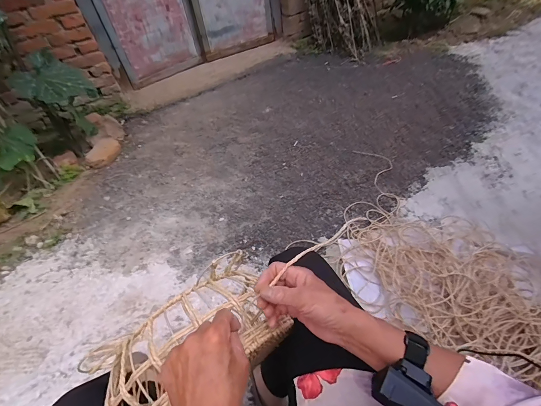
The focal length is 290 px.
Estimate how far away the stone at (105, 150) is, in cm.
159.3
